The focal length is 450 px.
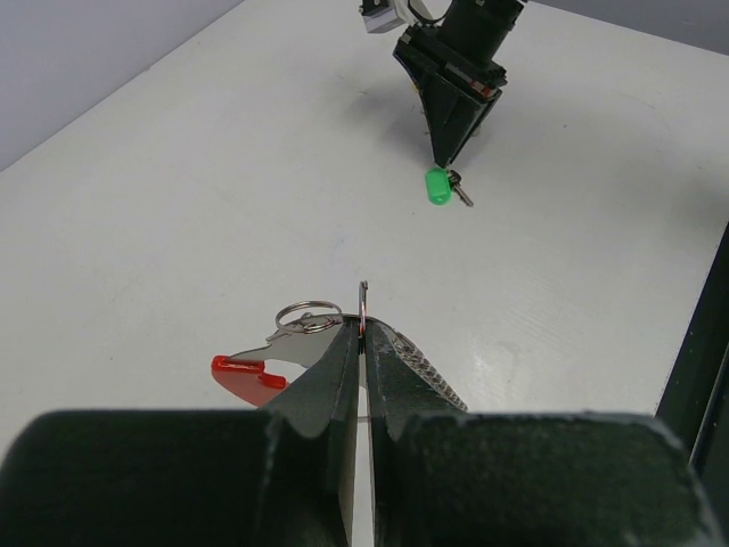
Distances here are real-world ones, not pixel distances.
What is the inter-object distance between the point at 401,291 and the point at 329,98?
28.5 centimetres

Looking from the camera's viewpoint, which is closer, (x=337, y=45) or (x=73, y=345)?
(x=73, y=345)

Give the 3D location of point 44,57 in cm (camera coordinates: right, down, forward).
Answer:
(-36.6, -25.3, 50.2)

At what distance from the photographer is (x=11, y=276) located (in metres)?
0.439

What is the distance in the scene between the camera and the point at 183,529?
0.096ft

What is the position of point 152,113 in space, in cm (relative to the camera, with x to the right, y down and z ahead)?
(-27.1, -21.0, 55.7)

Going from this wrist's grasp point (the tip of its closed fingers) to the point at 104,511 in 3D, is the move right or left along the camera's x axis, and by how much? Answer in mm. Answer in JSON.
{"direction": "left", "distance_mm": 16}

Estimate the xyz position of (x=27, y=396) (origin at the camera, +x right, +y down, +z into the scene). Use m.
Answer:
(-0.288, 0.098, 0.374)

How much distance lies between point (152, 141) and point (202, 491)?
585 millimetres

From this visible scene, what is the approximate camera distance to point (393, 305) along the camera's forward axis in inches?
15.71

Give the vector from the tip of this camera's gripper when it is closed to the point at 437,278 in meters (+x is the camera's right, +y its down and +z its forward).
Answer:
(0.066, -0.019, 0.261)

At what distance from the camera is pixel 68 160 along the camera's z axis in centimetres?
52.2

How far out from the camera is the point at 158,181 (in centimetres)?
49.5

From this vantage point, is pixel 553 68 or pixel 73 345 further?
pixel 553 68

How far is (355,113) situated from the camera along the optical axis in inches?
20.99

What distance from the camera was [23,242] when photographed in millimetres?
461

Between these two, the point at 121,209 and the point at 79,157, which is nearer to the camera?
the point at 121,209

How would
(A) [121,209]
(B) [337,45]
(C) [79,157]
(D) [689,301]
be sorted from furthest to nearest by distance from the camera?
(B) [337,45], (C) [79,157], (A) [121,209], (D) [689,301]

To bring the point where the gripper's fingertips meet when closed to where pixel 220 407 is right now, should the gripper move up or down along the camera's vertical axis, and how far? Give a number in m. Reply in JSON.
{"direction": "down", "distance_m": 0.086}

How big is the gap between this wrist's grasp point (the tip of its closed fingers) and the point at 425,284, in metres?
0.265

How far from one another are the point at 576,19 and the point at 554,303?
0.445 m

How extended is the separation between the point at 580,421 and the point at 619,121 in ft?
1.870

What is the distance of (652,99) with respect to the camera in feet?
1.684

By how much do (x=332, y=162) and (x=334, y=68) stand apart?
168 mm

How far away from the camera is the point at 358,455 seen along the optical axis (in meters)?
0.337

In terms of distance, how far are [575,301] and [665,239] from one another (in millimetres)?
117

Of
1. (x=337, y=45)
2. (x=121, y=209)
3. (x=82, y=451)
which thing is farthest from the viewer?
(x=337, y=45)
